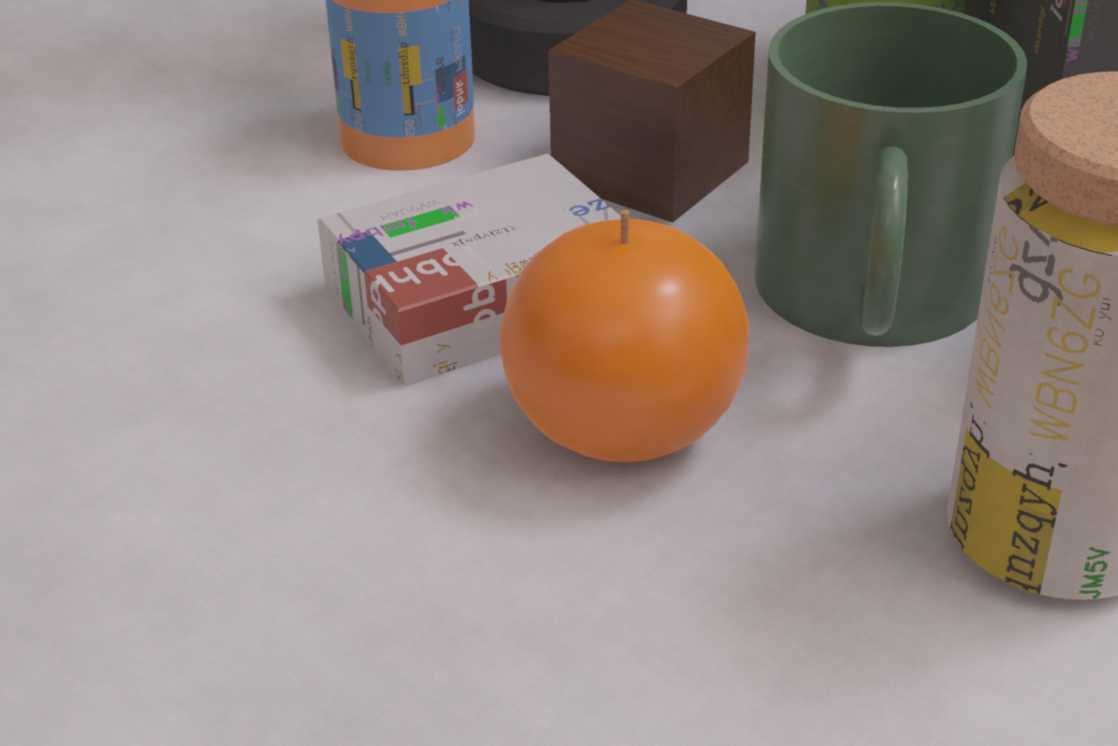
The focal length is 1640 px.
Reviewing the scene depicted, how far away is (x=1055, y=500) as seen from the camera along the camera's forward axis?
1.405 feet

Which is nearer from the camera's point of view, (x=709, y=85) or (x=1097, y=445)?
(x=1097, y=445)

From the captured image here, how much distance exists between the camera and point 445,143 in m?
0.656

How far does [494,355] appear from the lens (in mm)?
551

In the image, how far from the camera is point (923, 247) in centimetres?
53.0

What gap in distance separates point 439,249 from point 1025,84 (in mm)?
242

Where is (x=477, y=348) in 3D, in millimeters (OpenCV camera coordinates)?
(-27, -8, 545)

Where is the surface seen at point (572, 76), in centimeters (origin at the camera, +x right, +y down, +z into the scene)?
(0.5, -11.1, 61.3)

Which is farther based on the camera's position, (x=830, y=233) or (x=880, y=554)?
(x=830, y=233)

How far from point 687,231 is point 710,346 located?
153 millimetres

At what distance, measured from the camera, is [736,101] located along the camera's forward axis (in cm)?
63.0

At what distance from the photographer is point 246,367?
0.550 m

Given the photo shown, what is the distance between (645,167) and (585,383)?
17.1cm

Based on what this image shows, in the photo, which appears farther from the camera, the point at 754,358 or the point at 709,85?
the point at 709,85

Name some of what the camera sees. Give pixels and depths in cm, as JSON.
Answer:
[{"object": "block", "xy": [652, 107], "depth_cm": 59.8}, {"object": "box", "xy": [448, 260], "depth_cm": 54.4}]

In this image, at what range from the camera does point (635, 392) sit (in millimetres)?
464

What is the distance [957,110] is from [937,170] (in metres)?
0.021

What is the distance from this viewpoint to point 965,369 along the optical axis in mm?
541
